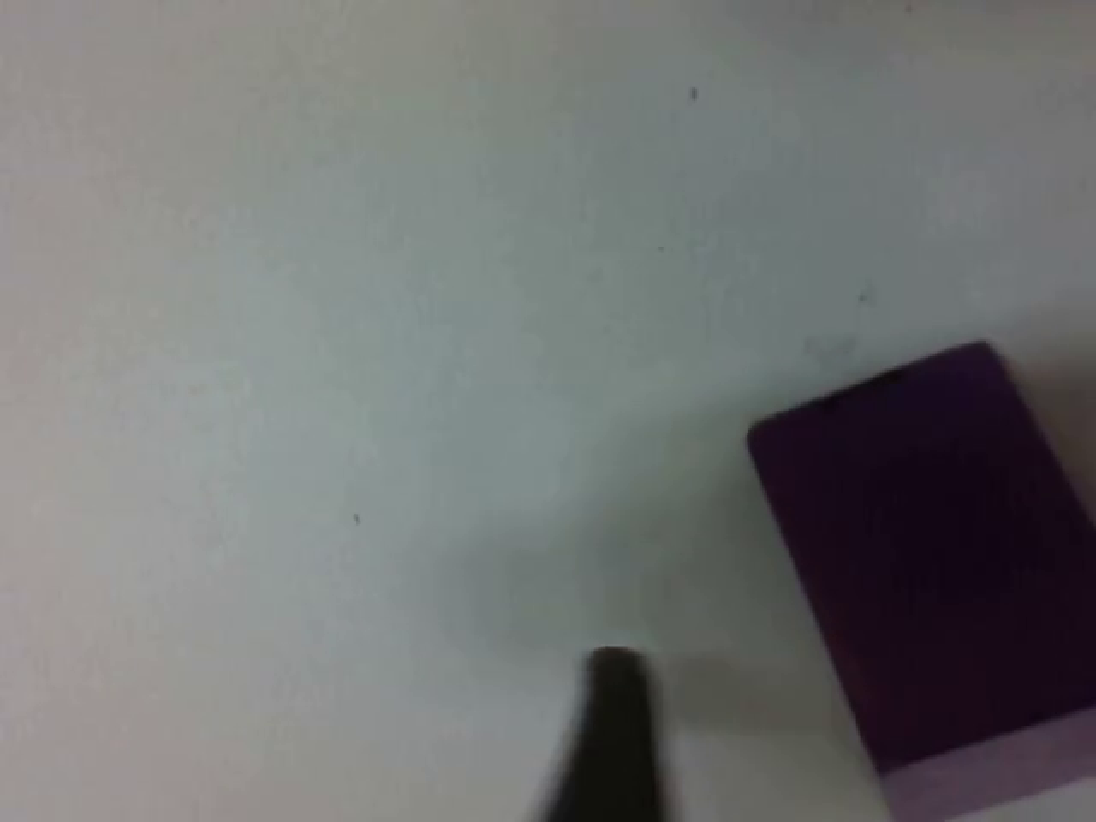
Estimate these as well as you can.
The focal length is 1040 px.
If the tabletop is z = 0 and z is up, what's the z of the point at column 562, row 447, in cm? 0.0
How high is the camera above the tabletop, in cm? 12.9
